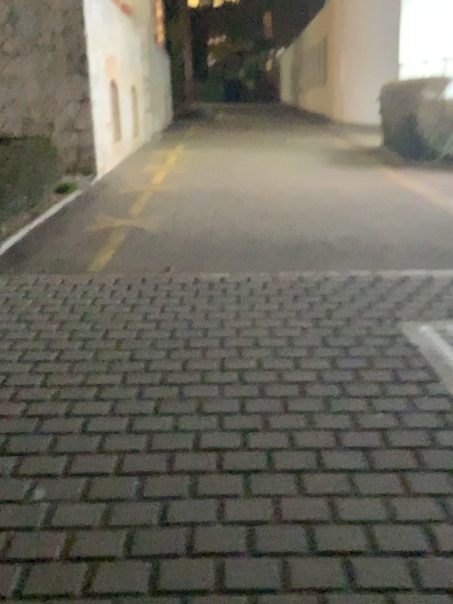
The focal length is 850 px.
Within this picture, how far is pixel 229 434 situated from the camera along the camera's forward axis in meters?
3.61

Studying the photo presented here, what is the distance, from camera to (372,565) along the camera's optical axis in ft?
8.58

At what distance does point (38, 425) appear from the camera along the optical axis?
370 cm

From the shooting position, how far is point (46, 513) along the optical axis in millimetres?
2945

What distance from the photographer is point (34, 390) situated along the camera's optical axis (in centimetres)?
411

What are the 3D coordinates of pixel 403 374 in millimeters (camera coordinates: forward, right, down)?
(4307, 904, 369)

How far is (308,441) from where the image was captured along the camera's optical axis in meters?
3.53

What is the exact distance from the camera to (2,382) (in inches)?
166

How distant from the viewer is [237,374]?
4.34 metres

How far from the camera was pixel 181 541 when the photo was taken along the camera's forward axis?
2.76m

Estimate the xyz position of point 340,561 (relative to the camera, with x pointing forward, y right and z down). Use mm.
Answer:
(2641, 358, 815)
